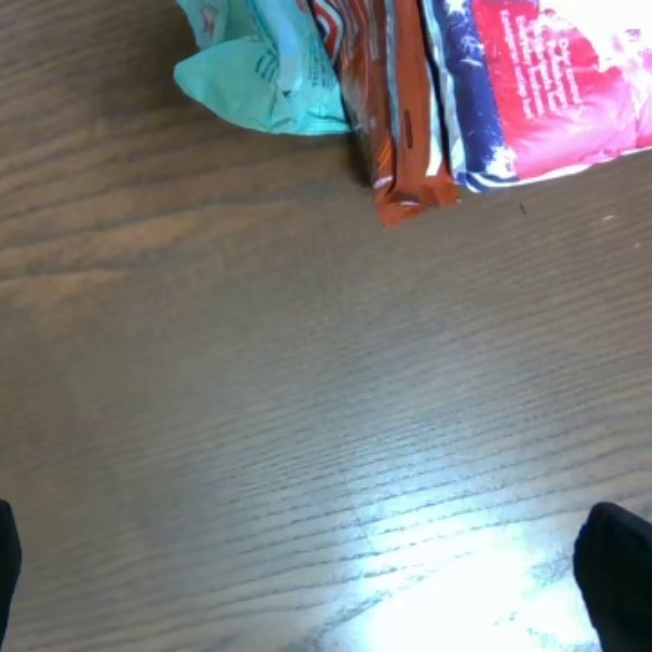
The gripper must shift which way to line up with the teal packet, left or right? left
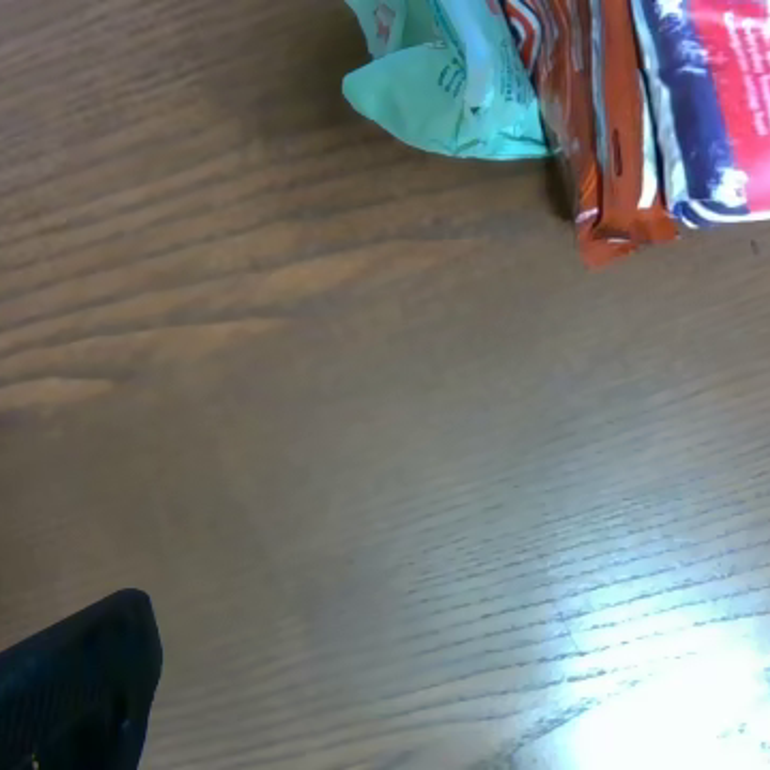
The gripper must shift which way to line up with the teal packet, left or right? left
